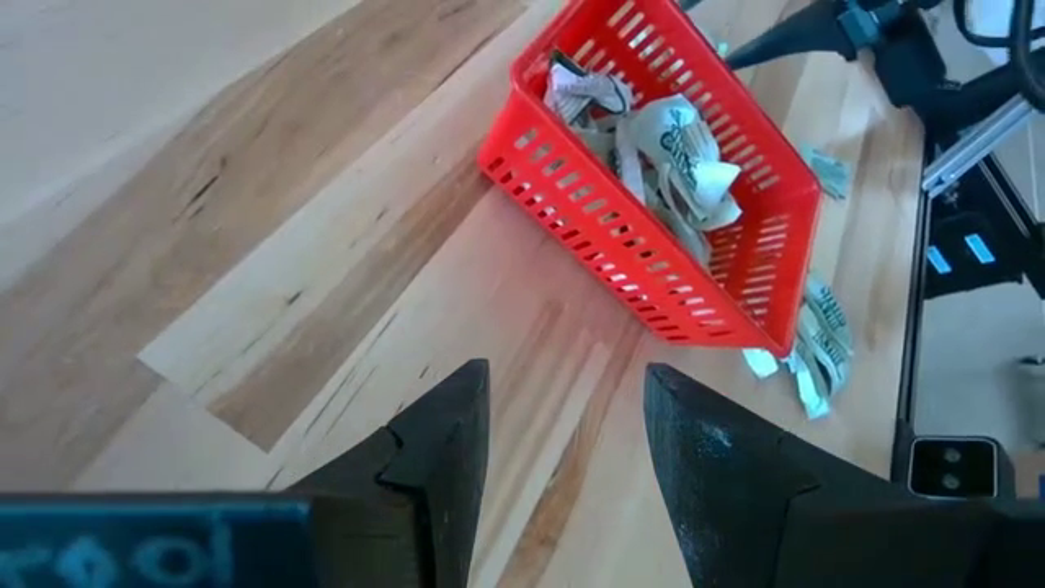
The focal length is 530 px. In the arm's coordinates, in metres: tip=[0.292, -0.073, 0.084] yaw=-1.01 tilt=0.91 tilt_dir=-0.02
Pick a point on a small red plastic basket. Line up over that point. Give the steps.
Small red plastic basket: pixel (724, 304)
Spot straight below the gripper: (407, 435)
Gap right in the image ≈ 0.098 m
Gap up in the image ≈ 0.048 m
Image right, in the arm's axes = (cos(yaw), sin(yaw)) = (cos(-1.01), sin(-1.01)) = (0.532, -0.847)
Image up, in the arm's axes = (-sin(yaw), cos(yaw)) = (0.847, 0.532)
Move = gap right × image right + gap up × image up = 0.098 × (0.532, -0.847) + 0.048 × (0.847, 0.532) = (0.093, -0.057) m
Goal = tip + move = (0.292, -0.073) + (0.093, -0.057) = (0.385, -0.130) m
Length of the move = √(0.093² + (-0.057)²) = 0.109 m
Lined up already (within 0.02 m)? 0.109 ≥ 0.02, so no
